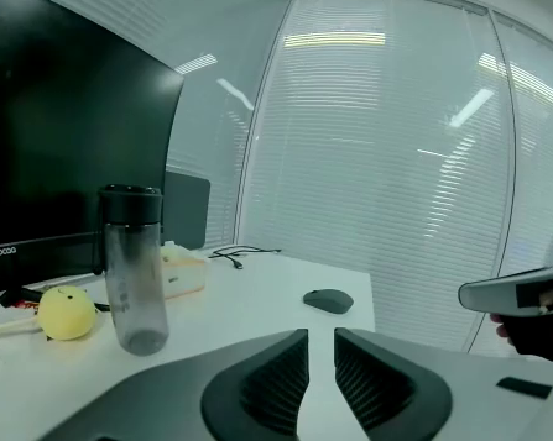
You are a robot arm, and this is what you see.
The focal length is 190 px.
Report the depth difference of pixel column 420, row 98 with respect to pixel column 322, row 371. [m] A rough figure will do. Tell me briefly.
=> Around 0.37 metres deeper.
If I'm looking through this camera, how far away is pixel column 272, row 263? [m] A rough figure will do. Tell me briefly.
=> Close to 0.64 metres.
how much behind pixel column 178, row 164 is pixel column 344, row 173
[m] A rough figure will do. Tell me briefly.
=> 0.11 metres behind.
